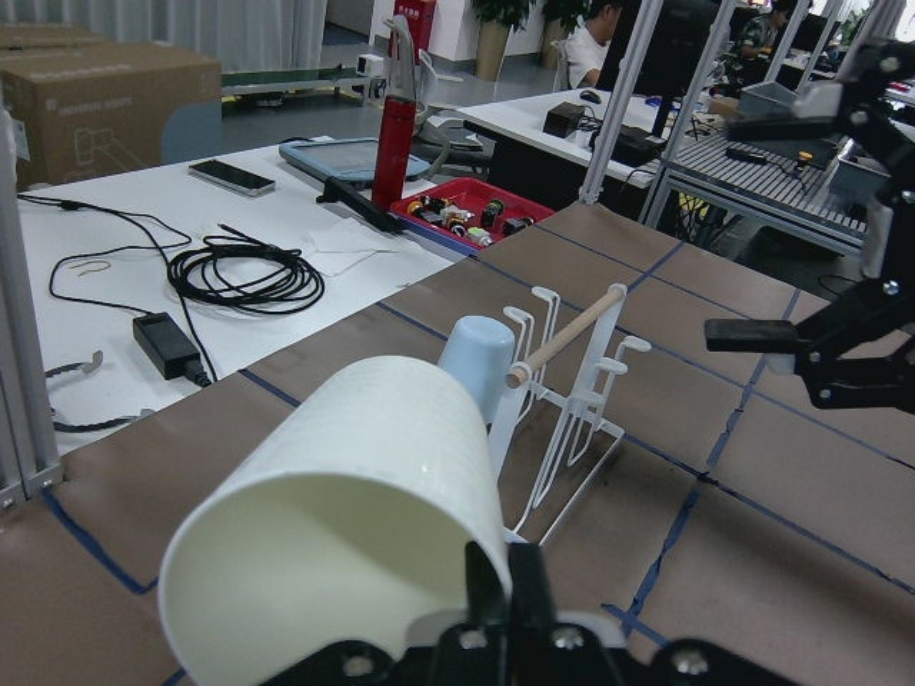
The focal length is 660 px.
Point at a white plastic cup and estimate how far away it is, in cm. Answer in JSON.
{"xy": [332, 539], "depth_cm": 19.6}
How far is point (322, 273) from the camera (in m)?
1.104
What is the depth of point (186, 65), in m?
2.814
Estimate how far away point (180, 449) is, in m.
0.621
